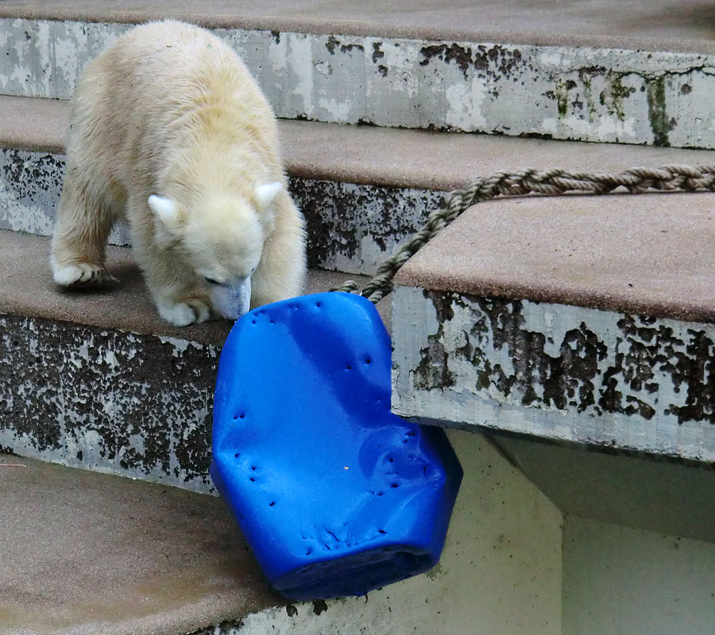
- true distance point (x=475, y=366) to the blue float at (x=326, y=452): 44 centimeters.
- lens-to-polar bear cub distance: 349 centimeters.
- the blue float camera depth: 316 centimeters.
